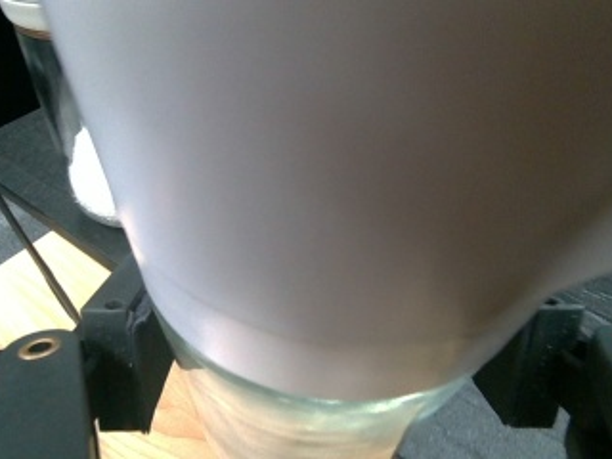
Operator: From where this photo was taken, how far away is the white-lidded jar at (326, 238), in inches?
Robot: 1.7 in
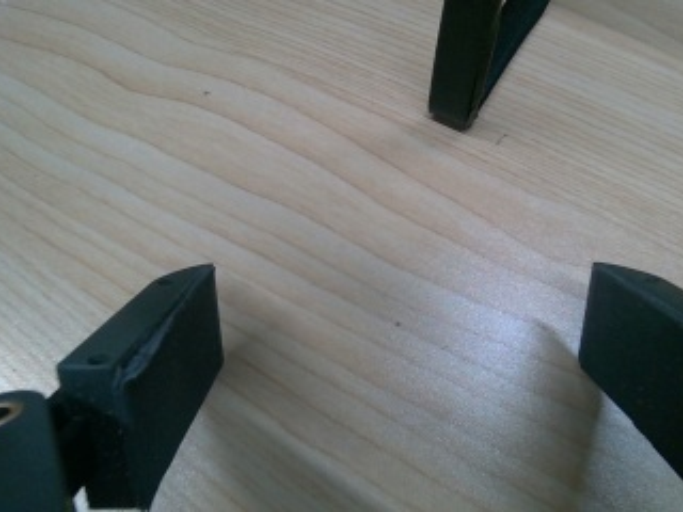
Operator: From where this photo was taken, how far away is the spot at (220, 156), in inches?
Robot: 4.3 in
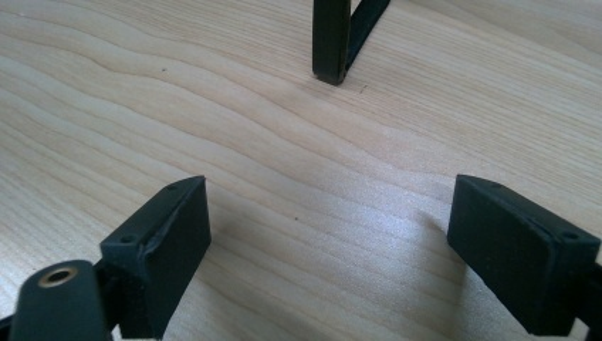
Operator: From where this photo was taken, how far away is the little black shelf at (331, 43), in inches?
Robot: 3.7 in
